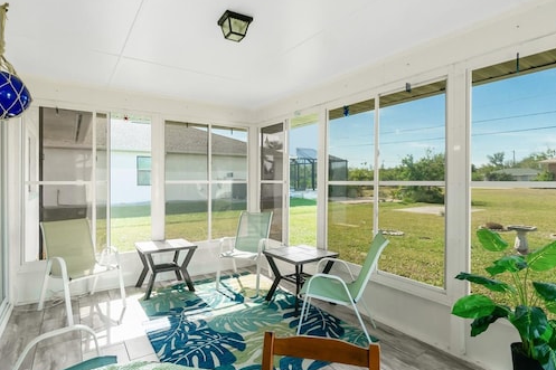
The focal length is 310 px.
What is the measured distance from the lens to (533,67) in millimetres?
2371

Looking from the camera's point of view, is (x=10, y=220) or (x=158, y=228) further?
(x=158, y=228)

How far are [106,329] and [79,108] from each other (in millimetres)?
2815

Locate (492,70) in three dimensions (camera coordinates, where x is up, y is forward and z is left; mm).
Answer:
(946, 2538, -1785)

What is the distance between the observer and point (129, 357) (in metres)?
2.65

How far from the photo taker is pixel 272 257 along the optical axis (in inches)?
156

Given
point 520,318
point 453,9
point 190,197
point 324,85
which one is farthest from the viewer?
point 190,197

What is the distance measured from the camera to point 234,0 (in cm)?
219

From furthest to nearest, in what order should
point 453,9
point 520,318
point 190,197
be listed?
point 190,197
point 453,9
point 520,318

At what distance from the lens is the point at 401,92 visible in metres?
3.24

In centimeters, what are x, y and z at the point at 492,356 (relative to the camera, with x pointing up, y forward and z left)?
(-134, 238, -168)

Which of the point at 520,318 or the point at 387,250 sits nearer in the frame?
the point at 520,318

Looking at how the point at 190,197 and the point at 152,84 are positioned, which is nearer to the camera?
the point at 152,84

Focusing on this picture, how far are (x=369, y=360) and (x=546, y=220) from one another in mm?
2560

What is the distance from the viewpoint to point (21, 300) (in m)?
3.83

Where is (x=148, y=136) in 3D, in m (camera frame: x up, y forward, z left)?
(0.72, 4.70, 1.93)

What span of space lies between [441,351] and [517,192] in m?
1.55

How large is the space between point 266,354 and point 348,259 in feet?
9.80

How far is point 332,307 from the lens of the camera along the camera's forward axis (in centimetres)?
360

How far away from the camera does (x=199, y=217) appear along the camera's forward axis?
5.20 m

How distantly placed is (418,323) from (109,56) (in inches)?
160

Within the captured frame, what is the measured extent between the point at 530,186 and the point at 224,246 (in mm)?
4217

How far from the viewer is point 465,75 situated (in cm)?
261
